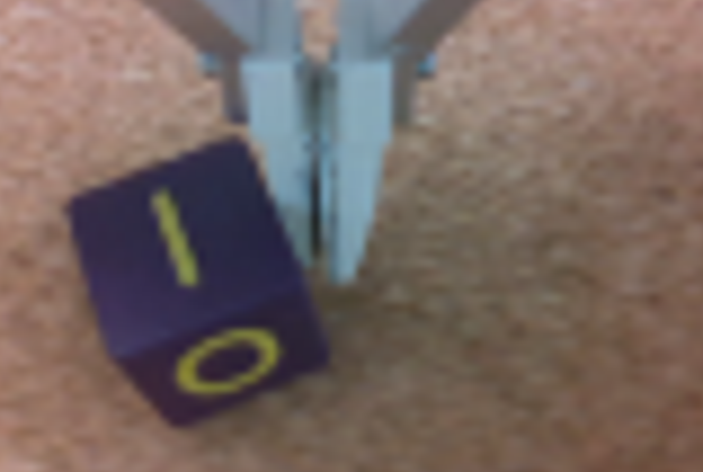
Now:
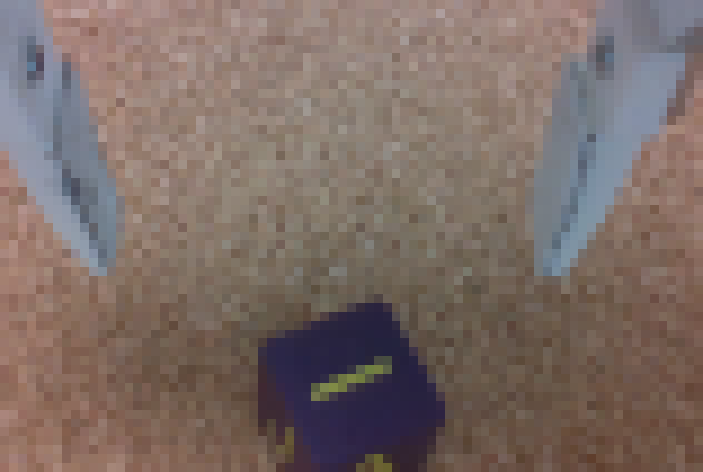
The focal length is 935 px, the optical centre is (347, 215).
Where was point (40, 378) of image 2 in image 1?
out of view
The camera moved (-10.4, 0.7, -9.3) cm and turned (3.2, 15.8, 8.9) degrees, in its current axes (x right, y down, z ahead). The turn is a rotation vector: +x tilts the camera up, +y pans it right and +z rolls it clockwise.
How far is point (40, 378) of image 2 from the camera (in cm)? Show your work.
Match in image 1: out of view, so can't triangulate
Depth ~ 25.0 cm
